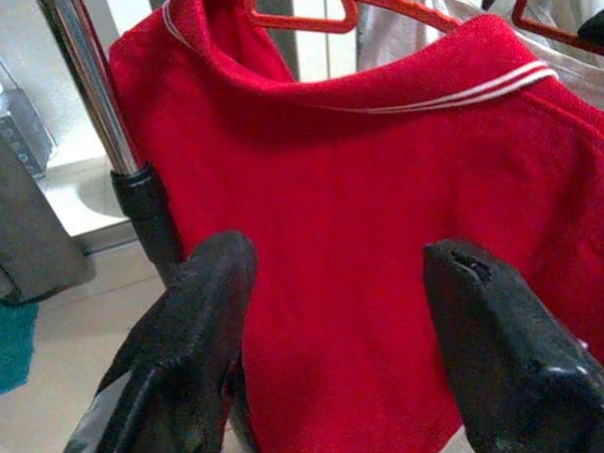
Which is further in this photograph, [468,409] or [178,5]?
[178,5]

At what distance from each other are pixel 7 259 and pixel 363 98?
1035 millimetres

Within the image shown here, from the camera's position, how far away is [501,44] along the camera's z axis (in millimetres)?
200

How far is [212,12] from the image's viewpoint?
0.922ft

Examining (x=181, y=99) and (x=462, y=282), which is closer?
(x=462, y=282)

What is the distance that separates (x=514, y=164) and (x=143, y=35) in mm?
269

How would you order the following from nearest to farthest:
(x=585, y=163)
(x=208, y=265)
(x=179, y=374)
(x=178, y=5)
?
(x=179, y=374) → (x=208, y=265) → (x=585, y=163) → (x=178, y=5)

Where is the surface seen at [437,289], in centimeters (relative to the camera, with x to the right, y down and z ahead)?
(3.0, 1.4, 9.1)

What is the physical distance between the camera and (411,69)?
21.0cm

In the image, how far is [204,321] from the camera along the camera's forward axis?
67 mm

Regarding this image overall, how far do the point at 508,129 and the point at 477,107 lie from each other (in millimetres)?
20

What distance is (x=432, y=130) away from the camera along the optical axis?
0.233m

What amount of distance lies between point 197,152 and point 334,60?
569 millimetres

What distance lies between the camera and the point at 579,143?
19.7 cm

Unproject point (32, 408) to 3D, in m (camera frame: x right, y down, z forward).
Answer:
(-0.572, 0.386, 0.876)

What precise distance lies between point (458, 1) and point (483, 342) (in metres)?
0.337

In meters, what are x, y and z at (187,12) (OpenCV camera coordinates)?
(-0.073, -0.137, 0.260)

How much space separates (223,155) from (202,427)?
0.905ft

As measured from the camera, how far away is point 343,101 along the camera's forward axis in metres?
0.232

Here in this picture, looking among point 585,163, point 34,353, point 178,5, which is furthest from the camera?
point 34,353

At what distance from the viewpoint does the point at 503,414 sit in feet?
0.210

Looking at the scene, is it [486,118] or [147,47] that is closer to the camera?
[486,118]

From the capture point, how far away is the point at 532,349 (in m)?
0.061
